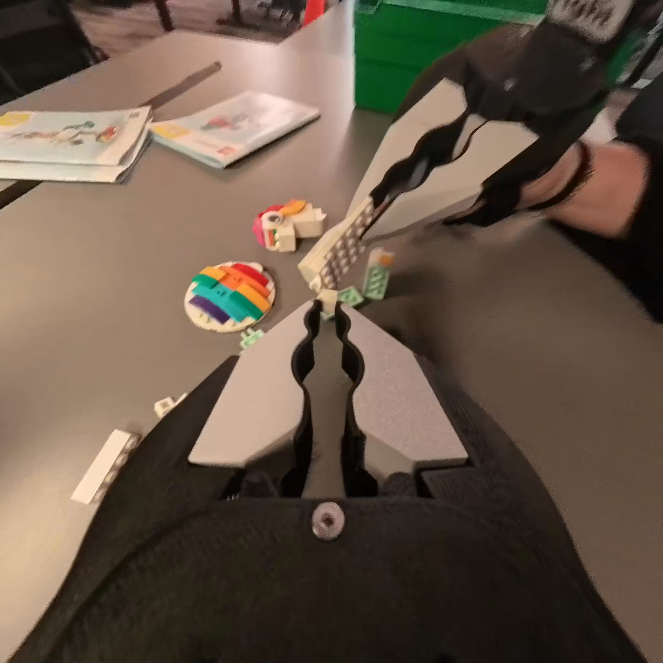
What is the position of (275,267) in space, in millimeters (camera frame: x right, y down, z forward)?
(-45, -52, 224)

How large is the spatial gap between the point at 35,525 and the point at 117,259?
17.7cm

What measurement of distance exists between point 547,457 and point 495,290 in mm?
122

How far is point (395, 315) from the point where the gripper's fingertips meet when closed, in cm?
6.9

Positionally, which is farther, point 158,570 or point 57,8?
point 57,8

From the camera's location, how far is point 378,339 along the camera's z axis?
104mm

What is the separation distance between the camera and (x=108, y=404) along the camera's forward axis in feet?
0.533

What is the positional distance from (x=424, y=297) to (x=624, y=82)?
4.340 metres

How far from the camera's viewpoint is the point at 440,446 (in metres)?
0.067

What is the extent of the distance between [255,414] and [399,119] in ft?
0.568

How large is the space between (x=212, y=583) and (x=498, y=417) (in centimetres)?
17.2

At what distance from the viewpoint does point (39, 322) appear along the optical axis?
0.620ft

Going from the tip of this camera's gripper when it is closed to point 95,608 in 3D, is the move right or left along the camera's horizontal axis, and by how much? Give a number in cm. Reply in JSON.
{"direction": "left", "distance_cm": 3.5}

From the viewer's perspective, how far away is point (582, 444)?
16.0 centimetres

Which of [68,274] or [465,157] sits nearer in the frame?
[465,157]

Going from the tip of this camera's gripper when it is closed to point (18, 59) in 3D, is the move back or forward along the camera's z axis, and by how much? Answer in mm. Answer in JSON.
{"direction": "forward", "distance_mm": 1085}

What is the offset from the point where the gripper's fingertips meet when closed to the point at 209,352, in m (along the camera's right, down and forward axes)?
(-0.080, 0.029, 0.030)

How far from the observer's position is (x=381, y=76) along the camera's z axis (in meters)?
0.346

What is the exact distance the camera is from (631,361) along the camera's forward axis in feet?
0.625

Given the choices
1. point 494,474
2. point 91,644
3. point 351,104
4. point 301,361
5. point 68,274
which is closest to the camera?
point 91,644

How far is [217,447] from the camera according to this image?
6.7 cm

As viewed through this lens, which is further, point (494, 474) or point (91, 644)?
point (494, 474)

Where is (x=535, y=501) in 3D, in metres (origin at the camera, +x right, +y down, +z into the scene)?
(0.042, 0.035, 0.057)

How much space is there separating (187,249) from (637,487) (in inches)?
13.04

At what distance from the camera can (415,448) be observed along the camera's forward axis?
6.7cm

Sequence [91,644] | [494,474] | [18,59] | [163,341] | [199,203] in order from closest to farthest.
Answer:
1. [91,644]
2. [494,474]
3. [163,341]
4. [199,203]
5. [18,59]

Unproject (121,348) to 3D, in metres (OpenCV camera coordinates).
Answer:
(-0.137, 0.011, 0.181)
